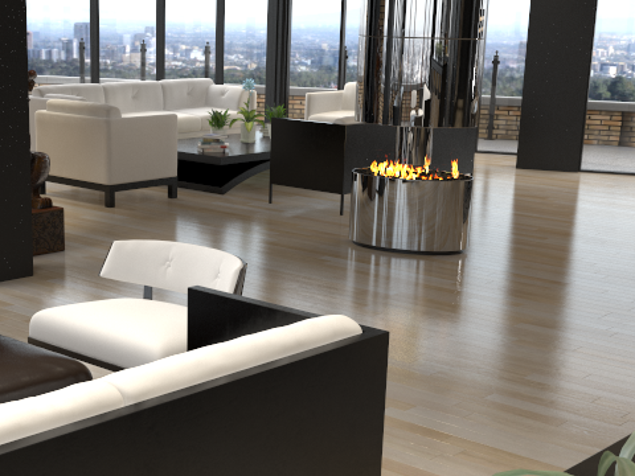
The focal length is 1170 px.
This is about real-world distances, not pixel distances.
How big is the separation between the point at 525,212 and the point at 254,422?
24.7ft

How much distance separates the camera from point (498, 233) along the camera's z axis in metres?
9.29

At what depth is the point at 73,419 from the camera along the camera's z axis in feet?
8.65

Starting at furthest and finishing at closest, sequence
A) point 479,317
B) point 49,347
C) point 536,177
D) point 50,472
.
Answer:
point 536,177, point 479,317, point 49,347, point 50,472

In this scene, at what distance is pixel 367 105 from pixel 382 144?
1819 mm

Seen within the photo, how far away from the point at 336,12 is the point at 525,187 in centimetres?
416

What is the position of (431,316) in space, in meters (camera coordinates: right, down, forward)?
(0.64, 0.45, 6.68)

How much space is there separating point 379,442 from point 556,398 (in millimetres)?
1965

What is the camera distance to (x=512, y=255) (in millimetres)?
8450

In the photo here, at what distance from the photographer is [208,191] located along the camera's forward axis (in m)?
10.8

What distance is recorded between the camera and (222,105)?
1340cm

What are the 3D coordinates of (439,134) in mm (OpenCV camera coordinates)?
(1095, -928, 10827)

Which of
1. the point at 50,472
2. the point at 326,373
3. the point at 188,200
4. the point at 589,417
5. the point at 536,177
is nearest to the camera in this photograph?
the point at 50,472

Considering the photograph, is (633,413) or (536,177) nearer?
(633,413)

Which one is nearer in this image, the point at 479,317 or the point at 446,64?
the point at 479,317

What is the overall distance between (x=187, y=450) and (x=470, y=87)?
567 centimetres

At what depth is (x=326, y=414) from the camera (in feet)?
10.9

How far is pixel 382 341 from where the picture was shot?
351cm

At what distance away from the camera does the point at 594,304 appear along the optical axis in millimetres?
7107

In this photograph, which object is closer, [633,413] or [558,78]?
[633,413]

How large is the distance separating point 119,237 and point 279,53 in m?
6.76

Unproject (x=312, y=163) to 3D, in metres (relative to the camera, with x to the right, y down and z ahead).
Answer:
(-0.05, -0.62, 9.98)

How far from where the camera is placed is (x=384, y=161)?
853cm
